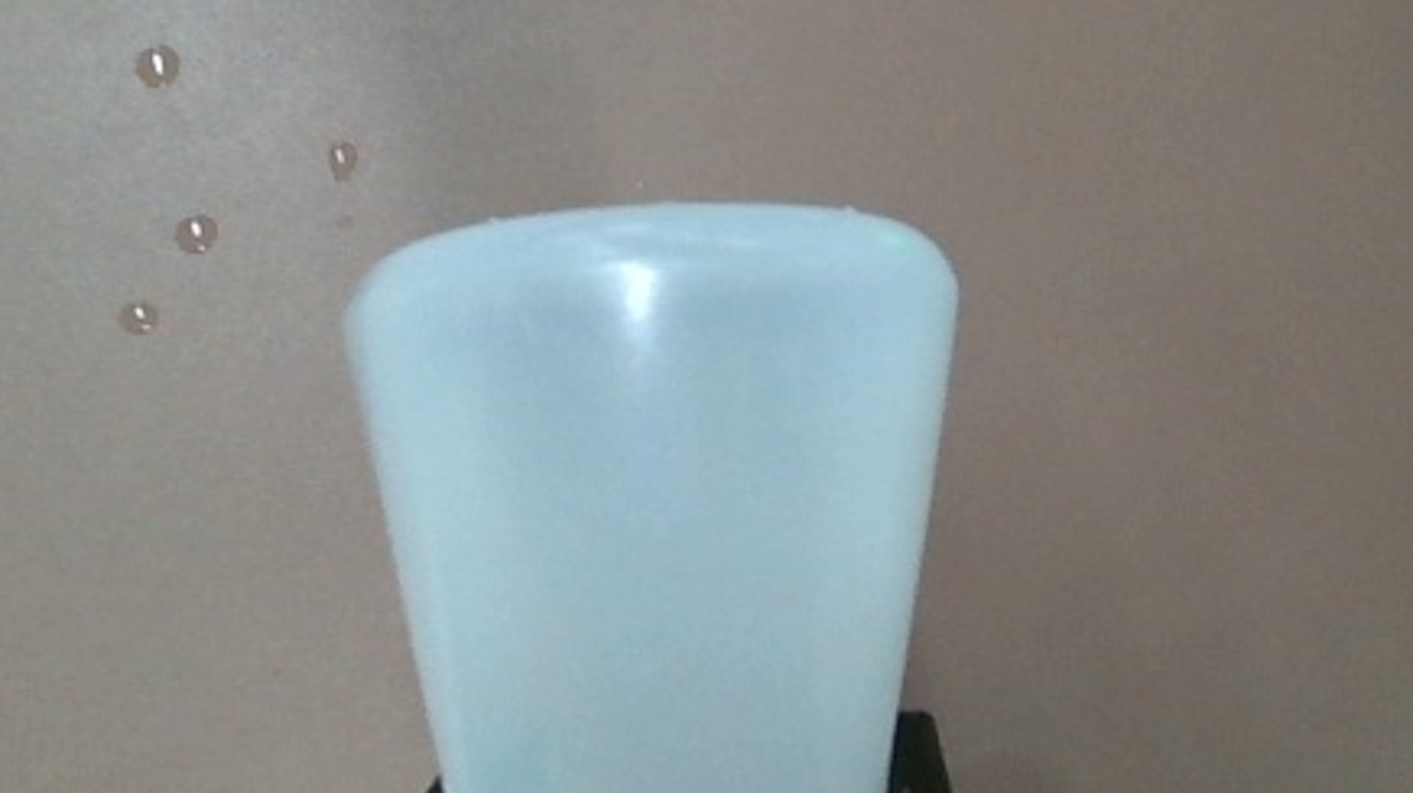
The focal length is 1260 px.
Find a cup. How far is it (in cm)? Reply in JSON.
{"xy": [657, 420], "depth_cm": 11.8}
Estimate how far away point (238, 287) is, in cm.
34.2
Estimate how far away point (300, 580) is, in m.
0.35
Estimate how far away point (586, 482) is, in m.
0.12
